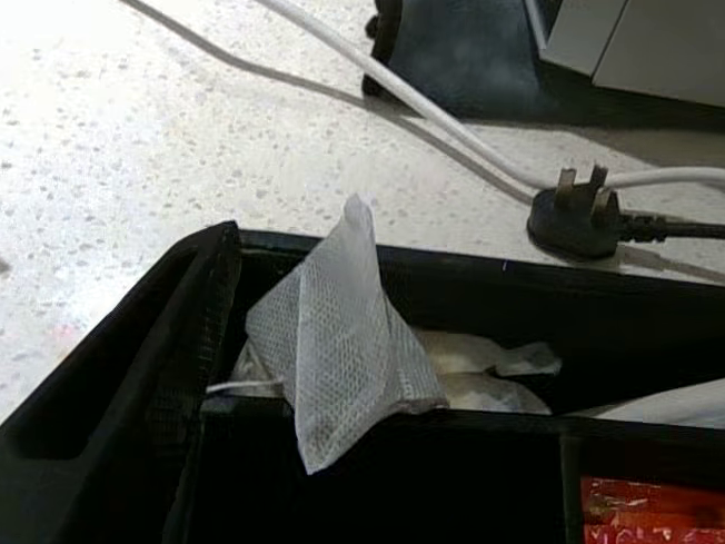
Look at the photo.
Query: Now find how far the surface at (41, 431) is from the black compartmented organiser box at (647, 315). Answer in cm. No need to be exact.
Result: 14 cm
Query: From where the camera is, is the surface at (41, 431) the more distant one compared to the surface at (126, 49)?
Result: no
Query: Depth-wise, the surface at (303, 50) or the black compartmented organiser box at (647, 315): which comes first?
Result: the black compartmented organiser box at (647, 315)
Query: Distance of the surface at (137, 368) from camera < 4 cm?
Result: no
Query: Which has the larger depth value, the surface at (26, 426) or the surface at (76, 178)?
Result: the surface at (76, 178)
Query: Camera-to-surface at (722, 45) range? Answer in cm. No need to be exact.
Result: 31 cm
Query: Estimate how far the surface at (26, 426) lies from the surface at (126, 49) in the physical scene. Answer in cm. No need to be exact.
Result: 29 cm
